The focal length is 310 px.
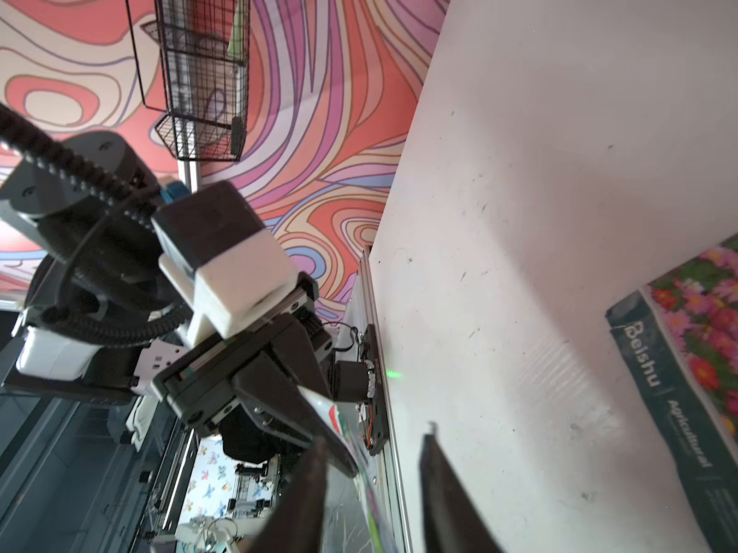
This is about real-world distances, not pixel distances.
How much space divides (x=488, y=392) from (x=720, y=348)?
0.489ft

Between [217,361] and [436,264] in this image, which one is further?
[436,264]

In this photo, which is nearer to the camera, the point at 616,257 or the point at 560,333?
the point at 616,257

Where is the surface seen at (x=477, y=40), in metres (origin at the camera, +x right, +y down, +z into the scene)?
(0.122, -0.246, 0.344)

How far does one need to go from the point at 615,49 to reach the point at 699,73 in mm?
58

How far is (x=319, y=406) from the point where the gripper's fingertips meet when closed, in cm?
8.0

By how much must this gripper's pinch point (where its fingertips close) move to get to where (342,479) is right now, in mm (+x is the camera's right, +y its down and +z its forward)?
(-52, 300, 479)

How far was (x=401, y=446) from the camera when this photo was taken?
0.401m

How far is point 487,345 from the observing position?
25.6 centimetres

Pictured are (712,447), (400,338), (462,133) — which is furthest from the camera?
(400,338)

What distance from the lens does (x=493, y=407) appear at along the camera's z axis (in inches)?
9.45

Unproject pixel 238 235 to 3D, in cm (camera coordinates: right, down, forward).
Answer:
(-5.1, -1.5, 12.3)

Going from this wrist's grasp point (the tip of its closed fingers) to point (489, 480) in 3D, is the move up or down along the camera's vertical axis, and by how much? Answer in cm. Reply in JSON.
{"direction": "down", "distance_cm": 9.5}

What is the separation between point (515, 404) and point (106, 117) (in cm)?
70.0

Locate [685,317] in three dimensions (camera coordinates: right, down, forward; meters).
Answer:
(0.138, 0.017, 0.132)

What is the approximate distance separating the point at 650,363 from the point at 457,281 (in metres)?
0.183

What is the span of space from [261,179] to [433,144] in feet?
1.216

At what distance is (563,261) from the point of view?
196 millimetres

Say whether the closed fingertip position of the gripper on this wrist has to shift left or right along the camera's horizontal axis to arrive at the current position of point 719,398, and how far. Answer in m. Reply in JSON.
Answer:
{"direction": "right", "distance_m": 0.134}

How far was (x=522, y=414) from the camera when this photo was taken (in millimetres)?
211

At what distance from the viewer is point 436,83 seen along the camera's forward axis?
0.446m

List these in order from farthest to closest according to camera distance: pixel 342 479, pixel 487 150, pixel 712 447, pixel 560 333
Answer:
pixel 342 479 → pixel 487 150 → pixel 560 333 → pixel 712 447

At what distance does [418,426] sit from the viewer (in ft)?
1.185

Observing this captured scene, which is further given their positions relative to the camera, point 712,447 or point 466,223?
point 466,223

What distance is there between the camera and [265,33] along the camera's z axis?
1.622 ft

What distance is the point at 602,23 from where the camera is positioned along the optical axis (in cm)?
19.1

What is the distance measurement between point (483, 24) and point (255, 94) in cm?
38.6
